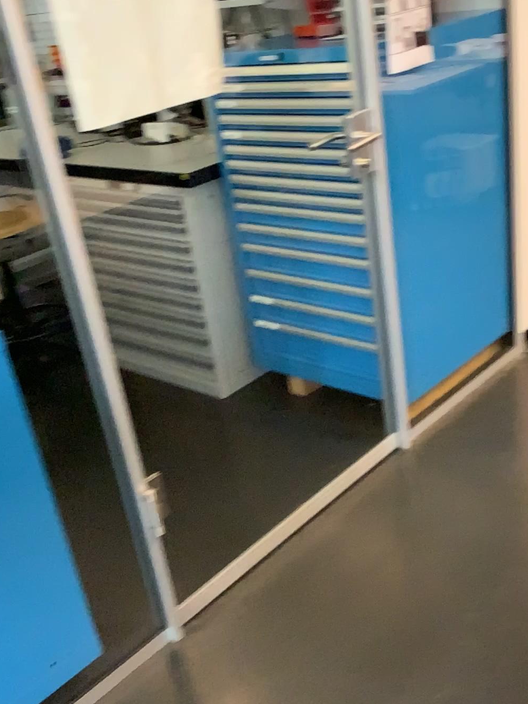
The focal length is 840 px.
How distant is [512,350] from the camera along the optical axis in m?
3.26

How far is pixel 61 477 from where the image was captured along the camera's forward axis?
299 centimetres

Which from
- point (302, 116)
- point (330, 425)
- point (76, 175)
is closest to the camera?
point (302, 116)

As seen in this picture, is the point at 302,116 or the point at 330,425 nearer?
the point at 302,116

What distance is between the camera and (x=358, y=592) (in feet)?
7.18

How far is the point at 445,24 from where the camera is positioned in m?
2.58

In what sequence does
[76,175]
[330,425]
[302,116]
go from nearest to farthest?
1. [302,116]
2. [330,425]
3. [76,175]

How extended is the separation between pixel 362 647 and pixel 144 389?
1782 millimetres

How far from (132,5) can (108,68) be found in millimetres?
143

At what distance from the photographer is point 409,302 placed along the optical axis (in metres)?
2.72

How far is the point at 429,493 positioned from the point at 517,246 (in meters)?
1.07

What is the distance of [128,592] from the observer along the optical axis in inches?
90.9

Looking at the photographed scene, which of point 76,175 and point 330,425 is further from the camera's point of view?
point 76,175

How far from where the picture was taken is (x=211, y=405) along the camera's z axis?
3.28m

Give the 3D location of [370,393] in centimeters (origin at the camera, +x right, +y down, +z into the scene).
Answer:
(38, 15, 303)

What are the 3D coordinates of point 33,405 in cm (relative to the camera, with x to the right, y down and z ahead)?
(-94, 22, 348)

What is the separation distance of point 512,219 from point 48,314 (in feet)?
7.05

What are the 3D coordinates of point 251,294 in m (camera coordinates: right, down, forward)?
(-0.05, -0.22, 3.24)

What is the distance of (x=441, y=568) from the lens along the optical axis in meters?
2.22

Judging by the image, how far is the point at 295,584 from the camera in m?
2.26

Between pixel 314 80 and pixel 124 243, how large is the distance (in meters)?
1.17

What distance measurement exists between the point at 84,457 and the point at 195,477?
498 mm
